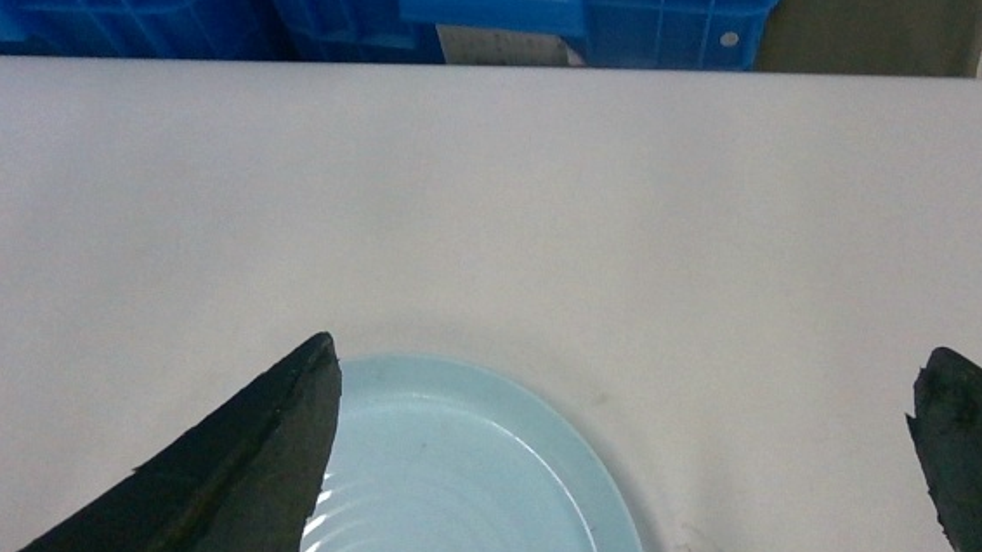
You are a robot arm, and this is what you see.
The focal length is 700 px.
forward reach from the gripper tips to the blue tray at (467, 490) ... 9.1 cm.
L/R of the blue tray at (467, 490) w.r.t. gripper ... Left.
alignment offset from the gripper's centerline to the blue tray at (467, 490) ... Left 4.5 cm, then down 14.8 cm.
